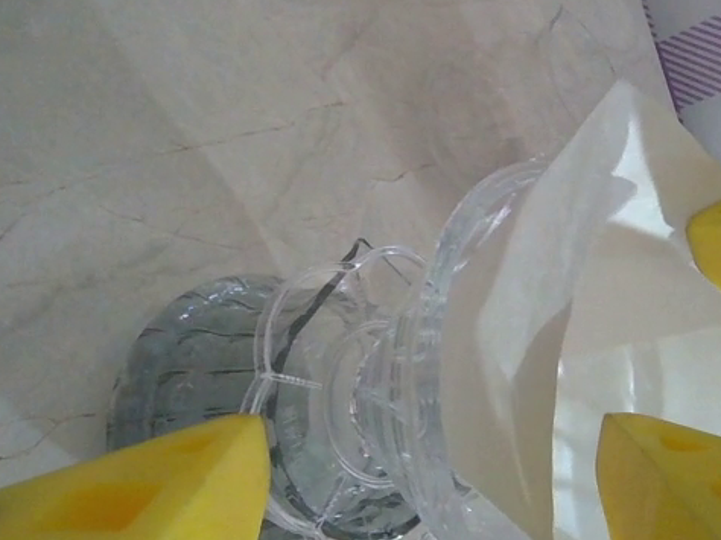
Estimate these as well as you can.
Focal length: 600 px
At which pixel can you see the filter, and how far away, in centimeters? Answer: (x=619, y=309), 14.1 cm
